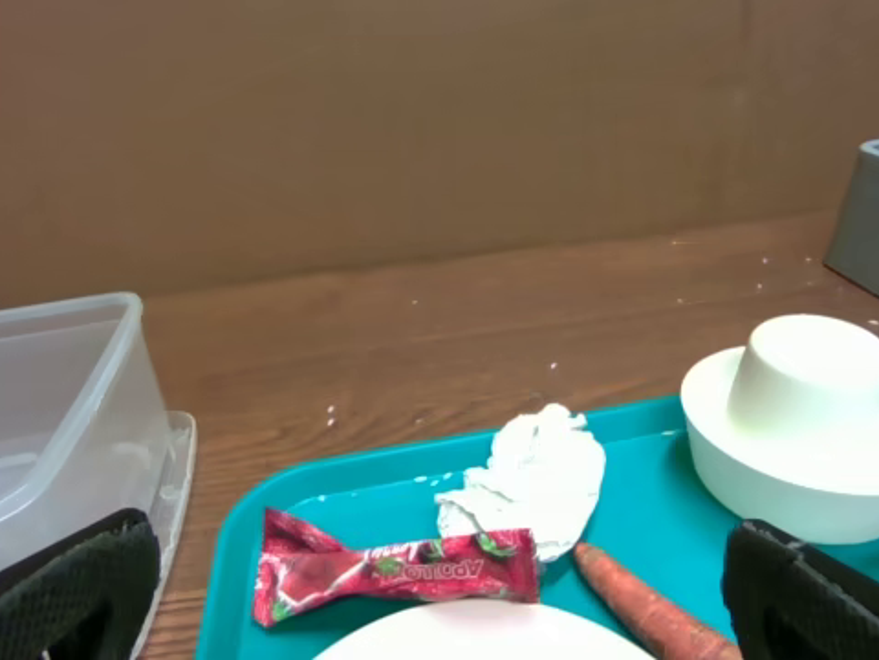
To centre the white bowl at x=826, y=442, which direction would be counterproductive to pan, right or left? left
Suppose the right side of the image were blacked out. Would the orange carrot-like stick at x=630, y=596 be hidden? yes
